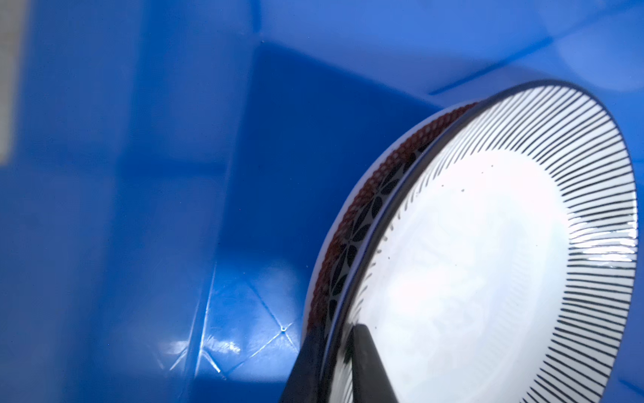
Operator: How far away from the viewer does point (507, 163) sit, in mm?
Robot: Roughly 123 mm.
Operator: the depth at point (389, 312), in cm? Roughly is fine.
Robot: Somewhere near 12 cm.
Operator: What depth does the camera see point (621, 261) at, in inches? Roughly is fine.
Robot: Around 5 in.
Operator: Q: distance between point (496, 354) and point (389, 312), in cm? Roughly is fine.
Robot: 9 cm or so.
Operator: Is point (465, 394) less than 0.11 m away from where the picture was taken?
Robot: no
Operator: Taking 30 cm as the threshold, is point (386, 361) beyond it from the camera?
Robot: no
